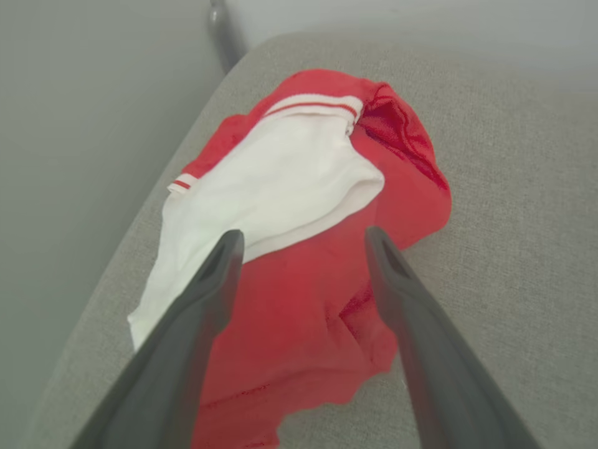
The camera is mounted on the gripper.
distance camera pixel (x=60, y=275)
In centimeters, please. Number only.
Answer: 39.4
Determine the distance from pixel (x=324, y=179) to pixel (x=82, y=233). In centimeters, please. Number only.
Answer: 37.6
Work out which of pixel (x=70, y=146) and pixel (x=82, y=233) is closer to the camera.
Answer: pixel (x=70, y=146)
Estimate the distance between the camera and pixel (x=331, y=16). In centimeters, please. Number only.
Answer: 42.8
Kindly provide the distance between pixel (x=331, y=16) and pixel (x=70, y=146). In centimeters, please. Number only.
Answer: 38.0
